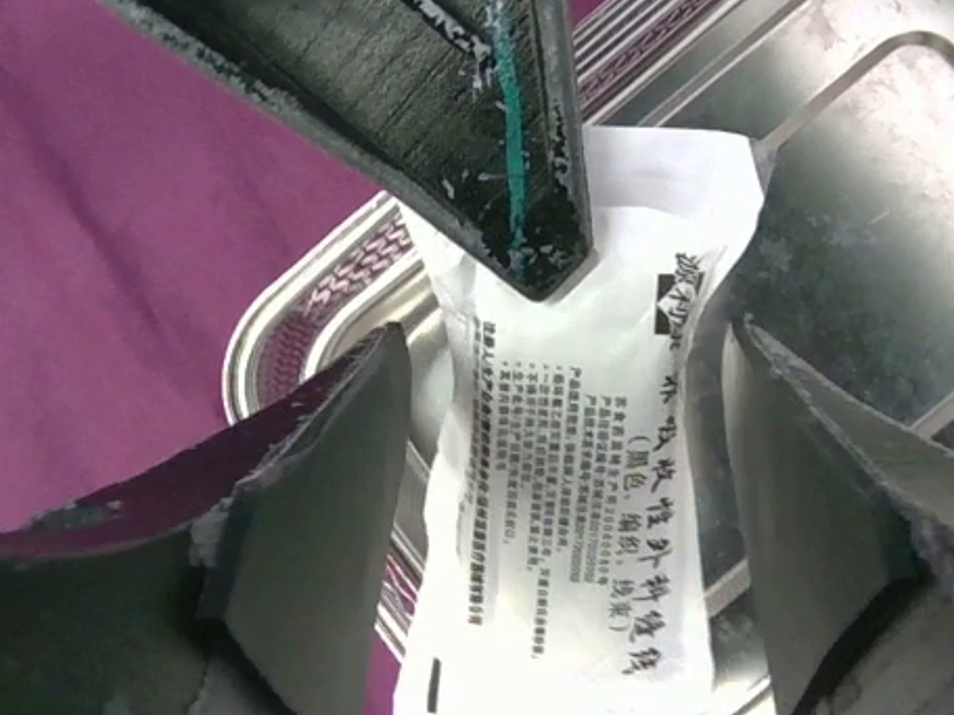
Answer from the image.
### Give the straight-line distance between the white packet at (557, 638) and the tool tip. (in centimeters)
5

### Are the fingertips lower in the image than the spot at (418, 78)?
yes

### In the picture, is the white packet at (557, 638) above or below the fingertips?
below

